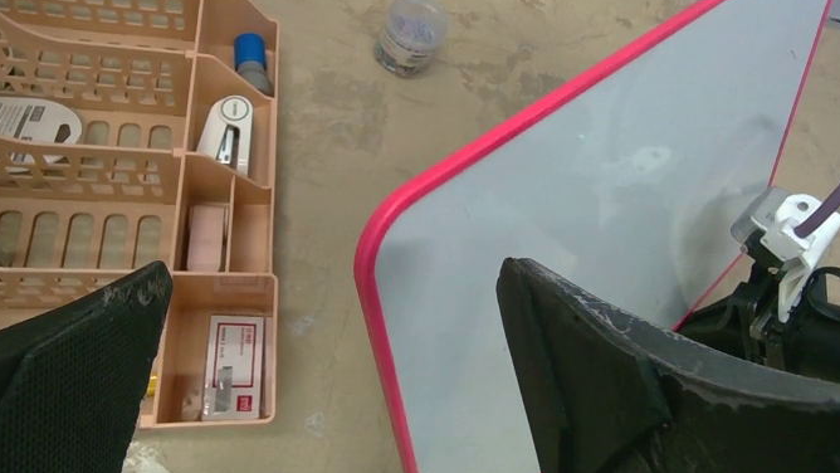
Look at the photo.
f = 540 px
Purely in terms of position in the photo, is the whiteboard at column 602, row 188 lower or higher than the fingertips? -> higher
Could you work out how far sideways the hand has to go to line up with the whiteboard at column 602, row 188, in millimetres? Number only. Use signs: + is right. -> 119
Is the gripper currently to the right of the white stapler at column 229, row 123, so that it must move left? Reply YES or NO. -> YES
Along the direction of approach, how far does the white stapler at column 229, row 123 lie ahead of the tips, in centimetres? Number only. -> 22
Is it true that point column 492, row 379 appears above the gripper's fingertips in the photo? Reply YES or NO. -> NO
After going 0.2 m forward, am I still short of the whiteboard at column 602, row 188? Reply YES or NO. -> NO
